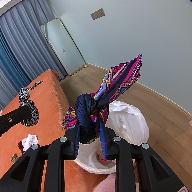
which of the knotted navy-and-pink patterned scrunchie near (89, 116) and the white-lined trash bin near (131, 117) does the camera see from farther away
The white-lined trash bin.
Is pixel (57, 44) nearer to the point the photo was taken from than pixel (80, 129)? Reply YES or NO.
NO.
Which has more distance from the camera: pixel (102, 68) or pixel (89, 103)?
Pixel (102, 68).
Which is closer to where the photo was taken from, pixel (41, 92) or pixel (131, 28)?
Pixel (131, 28).
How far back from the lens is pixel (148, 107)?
About 830 millimeters.
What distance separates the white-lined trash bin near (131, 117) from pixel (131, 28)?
About 743 millimeters.
